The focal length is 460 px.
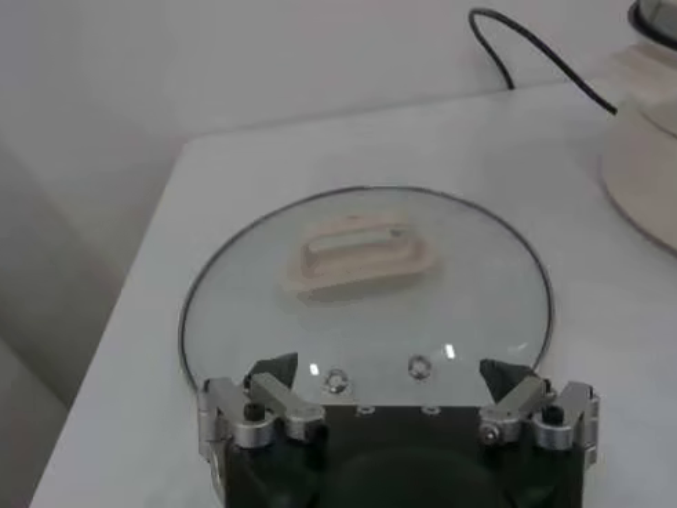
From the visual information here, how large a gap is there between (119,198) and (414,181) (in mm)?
441

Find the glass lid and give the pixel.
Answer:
[364,296]

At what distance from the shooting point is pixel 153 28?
538mm

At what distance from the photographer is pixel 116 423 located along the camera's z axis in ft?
0.987

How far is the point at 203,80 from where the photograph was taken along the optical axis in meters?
0.578

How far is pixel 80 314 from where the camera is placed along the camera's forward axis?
79.3 cm

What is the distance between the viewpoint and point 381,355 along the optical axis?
0.990 ft

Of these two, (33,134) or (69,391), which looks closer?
(33,134)

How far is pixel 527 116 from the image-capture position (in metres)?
0.545

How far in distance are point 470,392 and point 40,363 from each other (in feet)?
2.827

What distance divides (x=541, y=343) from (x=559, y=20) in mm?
472

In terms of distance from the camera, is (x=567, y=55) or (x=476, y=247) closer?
(x=476, y=247)

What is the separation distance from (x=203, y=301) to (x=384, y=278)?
5.67 inches

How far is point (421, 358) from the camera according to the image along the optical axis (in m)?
0.295

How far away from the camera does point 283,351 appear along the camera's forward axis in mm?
314

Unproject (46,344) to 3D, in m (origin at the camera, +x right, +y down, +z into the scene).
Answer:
(-0.516, 0.160, 0.828)

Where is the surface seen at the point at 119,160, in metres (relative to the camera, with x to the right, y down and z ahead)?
(-0.297, -0.126, 0.633)

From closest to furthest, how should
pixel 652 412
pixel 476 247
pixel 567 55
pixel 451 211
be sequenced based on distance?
pixel 652 412 < pixel 476 247 < pixel 451 211 < pixel 567 55
